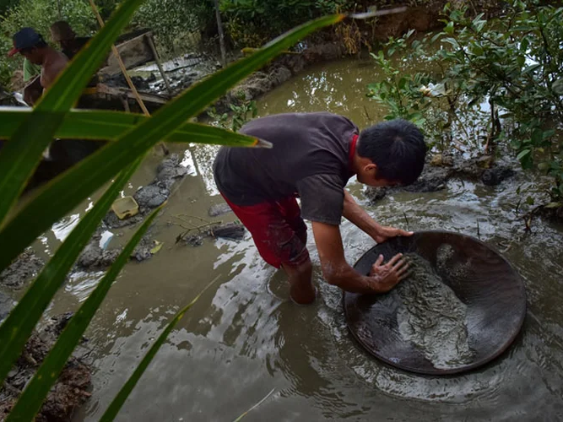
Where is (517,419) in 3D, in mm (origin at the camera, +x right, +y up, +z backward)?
(1076, -947, -1840)

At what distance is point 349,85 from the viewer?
19.7 feet

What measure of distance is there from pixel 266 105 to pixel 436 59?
3432 millimetres

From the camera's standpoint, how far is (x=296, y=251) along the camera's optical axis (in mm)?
2489

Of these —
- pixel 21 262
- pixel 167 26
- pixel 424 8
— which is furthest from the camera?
pixel 167 26

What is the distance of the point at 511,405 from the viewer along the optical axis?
1891mm

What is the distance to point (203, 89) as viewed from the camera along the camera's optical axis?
1.26 feet

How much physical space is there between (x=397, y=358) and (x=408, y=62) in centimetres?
511

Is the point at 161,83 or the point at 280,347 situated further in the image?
the point at 161,83

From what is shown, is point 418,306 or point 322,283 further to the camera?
point 322,283

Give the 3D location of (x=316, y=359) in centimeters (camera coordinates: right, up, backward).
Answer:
(20, -87, -237)

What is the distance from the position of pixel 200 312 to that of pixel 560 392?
2121 mm

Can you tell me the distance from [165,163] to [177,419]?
11.1 ft

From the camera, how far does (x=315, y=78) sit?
22.0 feet

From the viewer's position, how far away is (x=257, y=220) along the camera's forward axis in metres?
2.42

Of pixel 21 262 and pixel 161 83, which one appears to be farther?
pixel 161 83

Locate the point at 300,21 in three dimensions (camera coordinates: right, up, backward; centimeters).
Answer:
(36, 349, -743)

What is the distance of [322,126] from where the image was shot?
2.05 meters

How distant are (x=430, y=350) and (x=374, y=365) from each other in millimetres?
314

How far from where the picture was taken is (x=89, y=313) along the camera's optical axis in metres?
0.54

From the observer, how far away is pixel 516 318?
2082 mm

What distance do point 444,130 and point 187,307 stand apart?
3.87m

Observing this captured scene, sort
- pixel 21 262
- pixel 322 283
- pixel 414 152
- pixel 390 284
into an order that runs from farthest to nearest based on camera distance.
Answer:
pixel 21 262 → pixel 322 283 → pixel 390 284 → pixel 414 152
